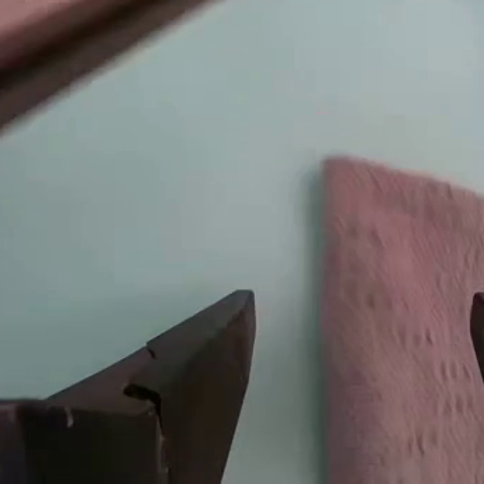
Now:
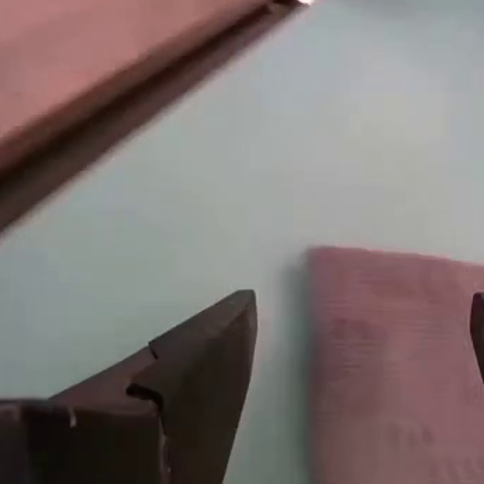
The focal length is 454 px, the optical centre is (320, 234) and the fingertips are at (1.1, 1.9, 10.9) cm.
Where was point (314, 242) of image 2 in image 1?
[330, 150]
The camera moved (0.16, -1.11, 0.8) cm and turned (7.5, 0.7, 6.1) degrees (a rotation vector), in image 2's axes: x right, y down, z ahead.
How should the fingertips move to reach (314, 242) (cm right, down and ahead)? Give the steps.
In image 1: (330, 150)
Lens distortion: small
Corrected for the turn = (330, 150) rotated by (-7.5, -0.7, -6.1) degrees = (319, 210)
Disparity in y = 210 - 242 = -32 px
Pixels from centre = 210 - 234 = -24 px
Depth = (focal length × move down - pixels from centre × move ahead) / disparity = (454 × (-1.11) - (-24) × 0.8) / (-32) = (-503.94 - (-19.2)) / (-32) = -484.74 / (-32) = 15.1 cm
Right of the camera = (x - centre x) × depth / focal length = (314 - 320) × 15.1 / 454 = -0.2 cm
Down from the camera = (y - centre y) × depth / focal length = (242 - 234) × 15.1 / 454 = 0.3 cm
From the fingertips = (right, down, depth) - fingertips = (-0.2, 0.3, 15.1) - (1.1, 1.9, 10.9) = (-1.3, -1.6, 4.2) cm
Between the fingers? no
